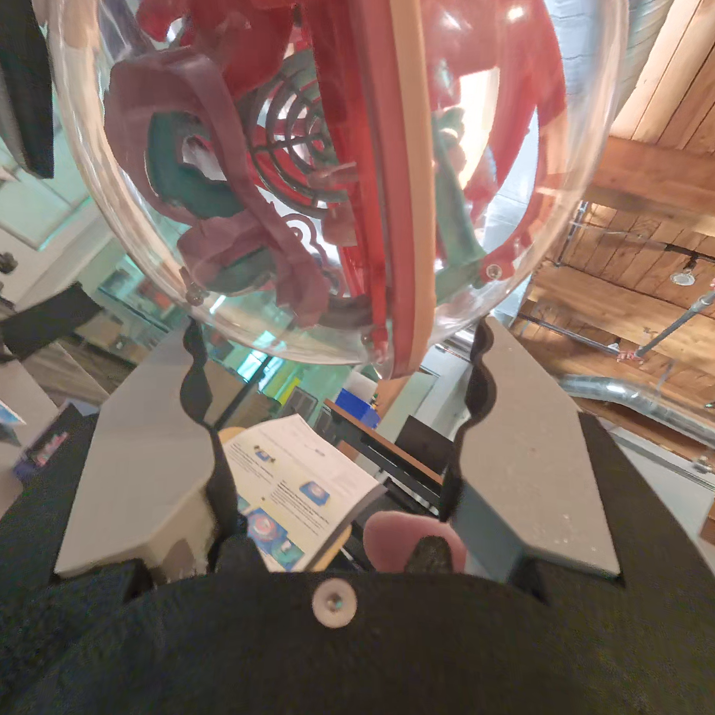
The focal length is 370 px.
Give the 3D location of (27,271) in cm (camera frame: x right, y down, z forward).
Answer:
(-419.7, -111.5, 447.3)

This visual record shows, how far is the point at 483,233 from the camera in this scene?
84mm

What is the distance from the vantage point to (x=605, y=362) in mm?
4118

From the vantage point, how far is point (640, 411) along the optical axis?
315.6 centimetres

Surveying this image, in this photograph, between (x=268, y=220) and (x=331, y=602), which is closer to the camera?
(x=331, y=602)

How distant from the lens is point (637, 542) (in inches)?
2.53

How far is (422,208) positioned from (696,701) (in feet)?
0.251

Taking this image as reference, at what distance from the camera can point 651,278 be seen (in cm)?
296.0

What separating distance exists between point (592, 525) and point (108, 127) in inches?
4.74

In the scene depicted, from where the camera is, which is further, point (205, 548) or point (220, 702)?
point (205, 548)

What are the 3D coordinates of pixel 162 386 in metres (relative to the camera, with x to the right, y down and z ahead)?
(-0.049, 0.007, 0.090)

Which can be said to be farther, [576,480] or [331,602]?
[576,480]

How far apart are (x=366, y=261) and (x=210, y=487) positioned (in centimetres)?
5.5

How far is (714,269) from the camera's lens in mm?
2628

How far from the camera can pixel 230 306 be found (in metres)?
0.095

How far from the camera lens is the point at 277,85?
6.6 cm

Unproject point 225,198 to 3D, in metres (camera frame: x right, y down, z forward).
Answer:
(-0.029, -0.035, 0.077)

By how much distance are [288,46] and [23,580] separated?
0.096 metres

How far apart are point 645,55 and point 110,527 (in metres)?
1.865

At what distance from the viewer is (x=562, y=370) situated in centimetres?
430.1

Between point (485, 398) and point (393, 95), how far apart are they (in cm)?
7.1
